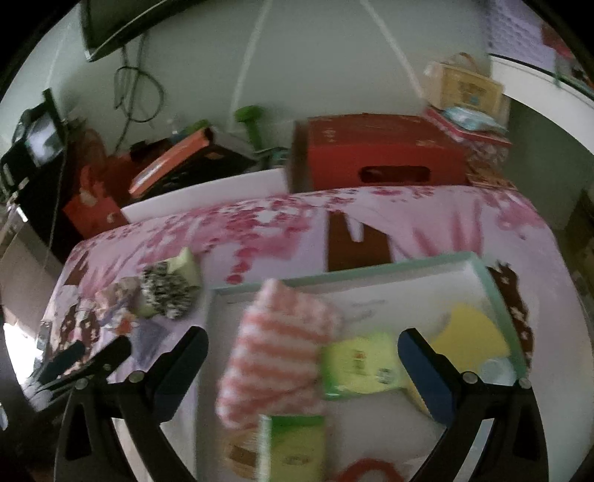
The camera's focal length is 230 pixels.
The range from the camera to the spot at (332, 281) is two hundred twenty-five millimetres.
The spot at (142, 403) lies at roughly forty-nine millimetres from the camera.
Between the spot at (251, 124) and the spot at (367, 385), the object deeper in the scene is the spot at (251, 124).
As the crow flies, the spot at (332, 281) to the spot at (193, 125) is five hundred eighty-nine millimetres.
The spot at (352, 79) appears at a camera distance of four hundred forty-six millimetres.
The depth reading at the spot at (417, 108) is four hundred eighty-one millimetres.
